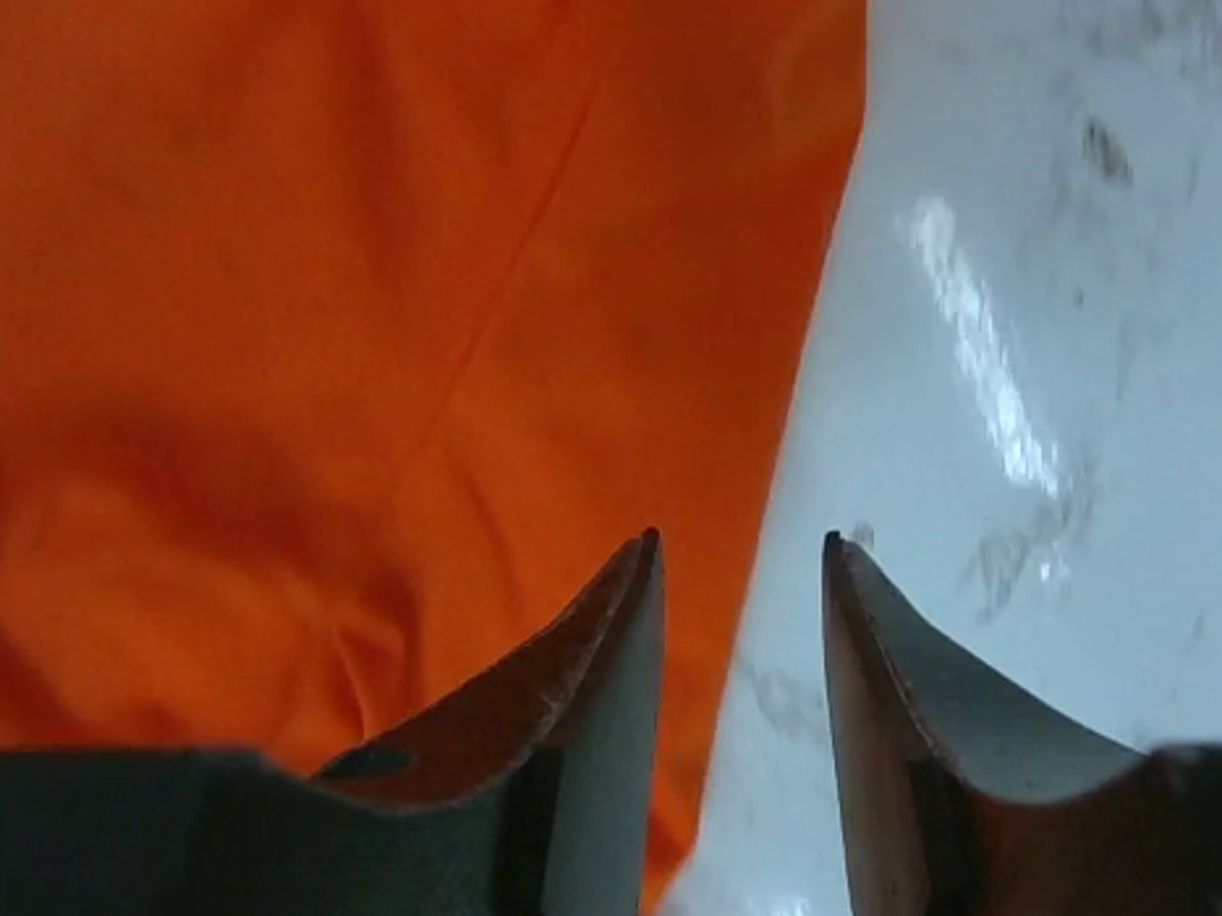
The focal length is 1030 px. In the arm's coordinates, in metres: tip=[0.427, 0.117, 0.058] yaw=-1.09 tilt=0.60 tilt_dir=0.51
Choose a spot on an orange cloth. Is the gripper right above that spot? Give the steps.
Orange cloth: pixel (388, 140)
Where the gripper would land: (745, 478)
Error right in the image ≈ -0.057 m
Error up in the image ≈ 0.060 m
Image right, in the arm's axes = (cos(yaw), sin(yaw)) = (cos(-1.09), sin(-1.09)) = (0.462, -0.887)
Image up, in the arm's axes = (-sin(yaw), cos(yaw)) = (0.887, 0.462)
Move = error right × image right + error up × image up = -0.057 × (0.462, -0.887) + 0.060 × (0.887, 0.462) = (0.027, 0.078) m
Goal = tip + move = (0.427, 0.117) + (0.027, 0.078) = (0.454, 0.195) m
Length of the move = √(0.027² + 0.078²) = 0.083 m
Lined up (within 0.02 m)? 0.083 ≥ 0.02, so no
